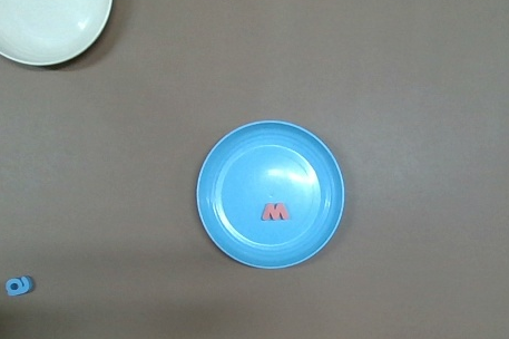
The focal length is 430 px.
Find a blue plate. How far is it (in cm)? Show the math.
Position in the image: (272, 187)
Endpoints: (270, 120), (270, 268)
Span in the image = 268 - 120 = 148 px
Physical span ~ 19.8 cm
Distance = focal length * physical span / span in the image = 430 * 19.8 / 148 = 57.5 cm
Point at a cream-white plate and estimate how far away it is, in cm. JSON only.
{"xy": [39, 15], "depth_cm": 57.7}
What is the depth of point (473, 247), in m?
0.61
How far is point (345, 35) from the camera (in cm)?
58.6
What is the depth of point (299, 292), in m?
0.61
